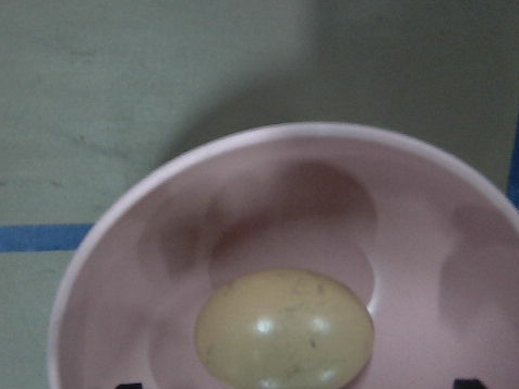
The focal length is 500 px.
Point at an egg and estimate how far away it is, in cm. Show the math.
Pixel: (285, 335)
Opposite edges: (195, 335), (374, 335)
Span in pixels = 374 - 195 = 179 px
True span ≈ 5.3 cm
Distance = focal length × true span / span in pixels = 500 × 5.3 / 179 = 14.8 cm
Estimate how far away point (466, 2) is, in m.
0.160
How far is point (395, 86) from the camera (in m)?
0.168
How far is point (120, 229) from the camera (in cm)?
14.1
